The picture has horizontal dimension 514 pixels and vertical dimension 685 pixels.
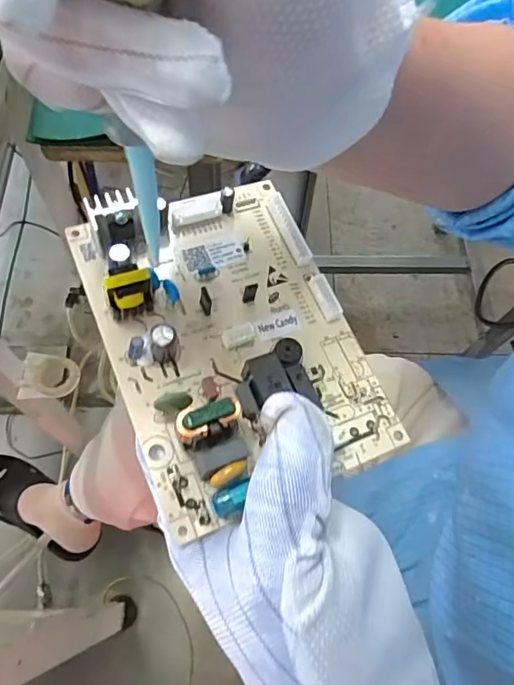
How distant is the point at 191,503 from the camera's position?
18.1cm

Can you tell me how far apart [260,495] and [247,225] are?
0.128m

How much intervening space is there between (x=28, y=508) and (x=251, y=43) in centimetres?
77.5

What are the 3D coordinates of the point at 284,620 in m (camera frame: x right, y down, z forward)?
(0.008, 0.081, 0.147)

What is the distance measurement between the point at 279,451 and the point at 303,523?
0.025 meters

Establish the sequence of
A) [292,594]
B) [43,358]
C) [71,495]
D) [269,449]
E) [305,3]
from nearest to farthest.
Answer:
[305,3] → [292,594] → [269,449] → [43,358] → [71,495]

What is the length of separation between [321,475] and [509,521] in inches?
3.84

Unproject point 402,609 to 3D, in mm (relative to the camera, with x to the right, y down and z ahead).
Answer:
(54, 100, 189)

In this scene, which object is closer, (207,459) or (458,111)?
(207,459)

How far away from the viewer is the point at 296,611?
14.7cm

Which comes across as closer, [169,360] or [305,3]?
[305,3]

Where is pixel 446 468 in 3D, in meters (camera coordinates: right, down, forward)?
(0.133, 0.089, 0.353)

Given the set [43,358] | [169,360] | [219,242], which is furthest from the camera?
[43,358]

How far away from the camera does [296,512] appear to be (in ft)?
0.508

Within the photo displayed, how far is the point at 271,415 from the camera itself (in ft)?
0.580

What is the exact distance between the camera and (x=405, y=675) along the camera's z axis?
17.1 centimetres

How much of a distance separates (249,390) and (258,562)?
6.4 centimetres

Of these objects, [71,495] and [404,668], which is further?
[71,495]

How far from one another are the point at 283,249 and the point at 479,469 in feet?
0.440

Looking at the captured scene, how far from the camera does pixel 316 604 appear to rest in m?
0.148

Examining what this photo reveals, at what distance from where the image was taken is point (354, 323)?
116.7 centimetres

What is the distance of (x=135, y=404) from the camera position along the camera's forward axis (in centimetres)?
19.3

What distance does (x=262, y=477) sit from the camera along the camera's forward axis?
164 mm
